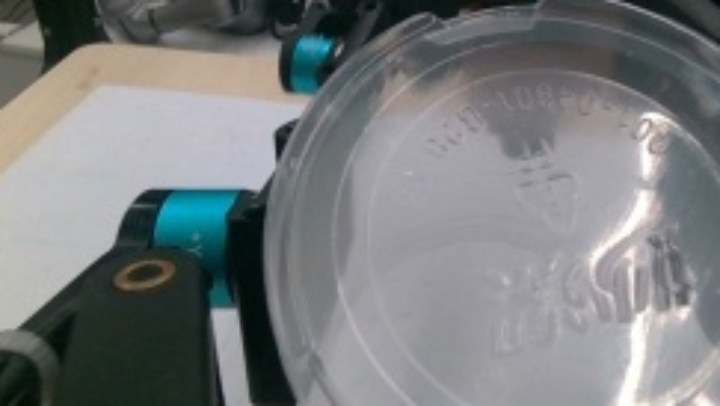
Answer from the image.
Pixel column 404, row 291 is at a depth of 0.08 m.
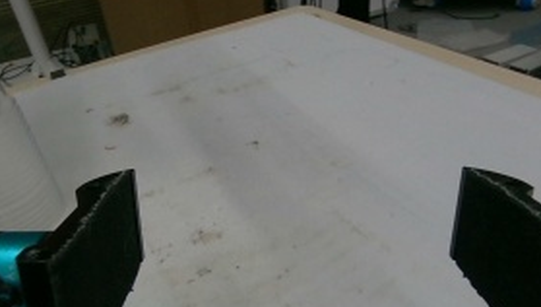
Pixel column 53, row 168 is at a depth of 0.37 m.
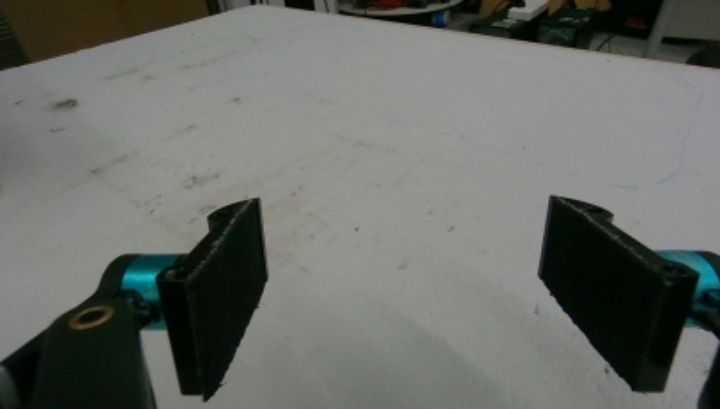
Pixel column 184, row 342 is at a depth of 0.07 m.
